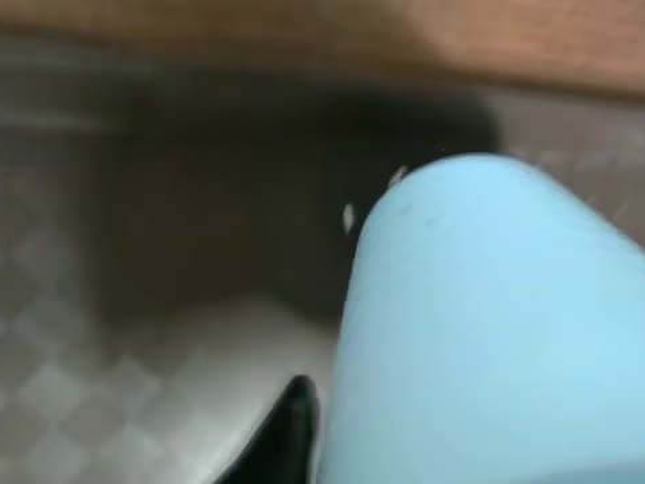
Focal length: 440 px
Input: what is distance of point <71, 437> to the camera
1. 11cm 2. 7cm
Output: 1. 11cm
Input: How far is point <143, 305> from me, looking through this camera?
1. 12cm 2. 18cm
Output: 1. 12cm
Input: From the camera's viewpoint, is point <456, 254> closer in than point <641, 218>?
1. No 2. Yes
Output: 2. Yes
